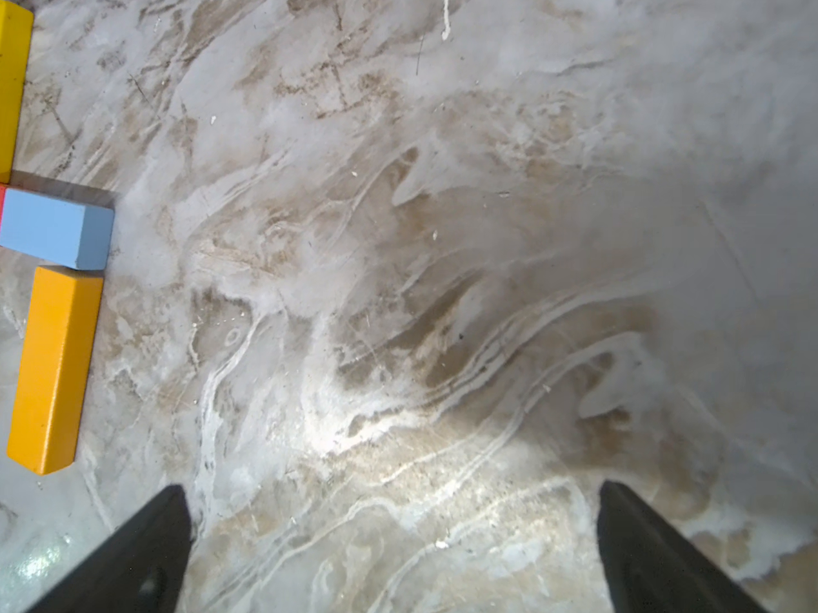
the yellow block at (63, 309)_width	32 mm
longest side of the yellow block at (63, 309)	92 mm
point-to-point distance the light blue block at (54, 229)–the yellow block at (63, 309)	36 mm
